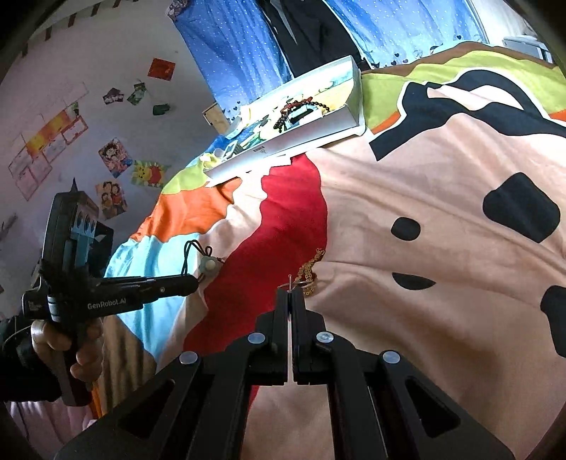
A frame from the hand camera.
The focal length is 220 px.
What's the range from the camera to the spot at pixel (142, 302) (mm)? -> 141 mm.
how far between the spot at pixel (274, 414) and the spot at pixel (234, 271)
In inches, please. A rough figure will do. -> approx 6 in
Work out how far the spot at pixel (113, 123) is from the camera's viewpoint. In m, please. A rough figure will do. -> Roughly 1.49 m from the viewpoint.
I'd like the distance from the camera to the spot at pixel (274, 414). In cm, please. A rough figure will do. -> Somewhere near 10 cm.
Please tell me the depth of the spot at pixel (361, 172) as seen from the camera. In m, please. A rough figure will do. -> About 0.23 m from the camera.
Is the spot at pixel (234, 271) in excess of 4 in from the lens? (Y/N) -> Y
